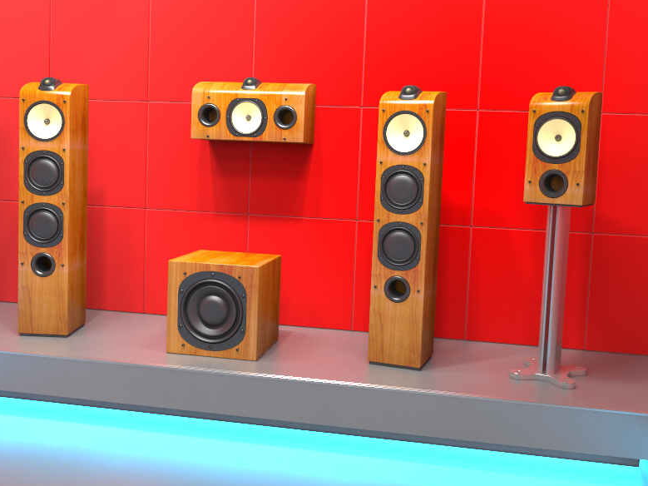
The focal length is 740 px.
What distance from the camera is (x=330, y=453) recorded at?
2.59 metres

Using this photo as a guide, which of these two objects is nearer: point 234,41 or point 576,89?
point 576,89

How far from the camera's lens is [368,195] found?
3259mm

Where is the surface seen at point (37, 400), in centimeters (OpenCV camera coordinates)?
(-116, 64, 299)

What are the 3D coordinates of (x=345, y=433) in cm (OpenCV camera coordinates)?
(8, 71, 278)

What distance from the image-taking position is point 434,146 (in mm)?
2701

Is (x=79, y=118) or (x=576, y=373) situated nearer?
(x=576, y=373)

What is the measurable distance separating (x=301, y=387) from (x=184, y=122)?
4.72 feet

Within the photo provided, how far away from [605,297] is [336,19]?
1654 mm

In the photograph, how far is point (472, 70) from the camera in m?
3.12

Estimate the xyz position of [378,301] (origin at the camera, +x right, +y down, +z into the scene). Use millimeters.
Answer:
(203, 219, 2779)

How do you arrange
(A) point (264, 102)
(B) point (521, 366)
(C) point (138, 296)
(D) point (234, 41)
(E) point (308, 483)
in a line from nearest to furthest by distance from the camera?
(E) point (308, 483) < (B) point (521, 366) < (A) point (264, 102) < (D) point (234, 41) < (C) point (138, 296)

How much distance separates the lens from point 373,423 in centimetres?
255

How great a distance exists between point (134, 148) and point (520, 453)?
213 centimetres

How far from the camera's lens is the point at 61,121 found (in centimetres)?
291

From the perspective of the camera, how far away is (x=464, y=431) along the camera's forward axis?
8.17 feet

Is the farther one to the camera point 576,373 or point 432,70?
point 432,70

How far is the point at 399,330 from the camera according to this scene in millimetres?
2760

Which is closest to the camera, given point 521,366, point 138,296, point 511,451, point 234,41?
point 511,451

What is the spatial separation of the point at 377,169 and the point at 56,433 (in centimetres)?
150

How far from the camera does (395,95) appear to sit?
272 centimetres

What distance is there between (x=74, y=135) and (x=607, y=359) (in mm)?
2352

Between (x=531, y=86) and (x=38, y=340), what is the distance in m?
2.27
